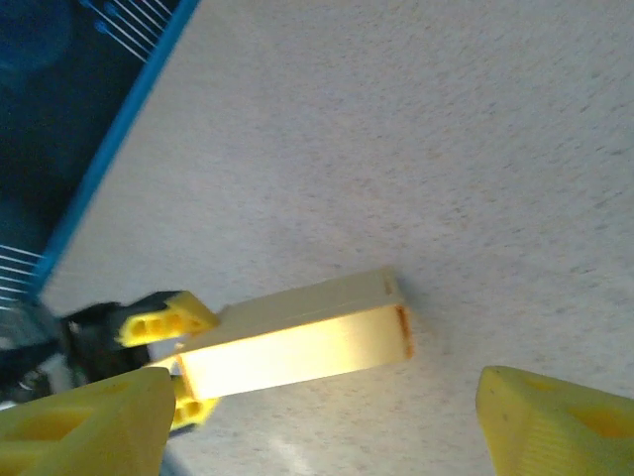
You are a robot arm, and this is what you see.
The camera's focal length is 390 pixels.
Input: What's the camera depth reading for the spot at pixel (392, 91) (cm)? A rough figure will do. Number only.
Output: 42
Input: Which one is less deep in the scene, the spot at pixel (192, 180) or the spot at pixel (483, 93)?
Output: spot at pixel (483, 93)
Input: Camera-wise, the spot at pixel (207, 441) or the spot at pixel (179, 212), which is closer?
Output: spot at pixel (207, 441)
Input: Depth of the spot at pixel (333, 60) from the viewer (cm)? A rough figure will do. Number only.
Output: 48
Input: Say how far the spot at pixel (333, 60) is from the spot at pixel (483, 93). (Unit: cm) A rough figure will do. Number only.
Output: 20
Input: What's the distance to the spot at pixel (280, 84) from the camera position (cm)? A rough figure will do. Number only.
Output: 52
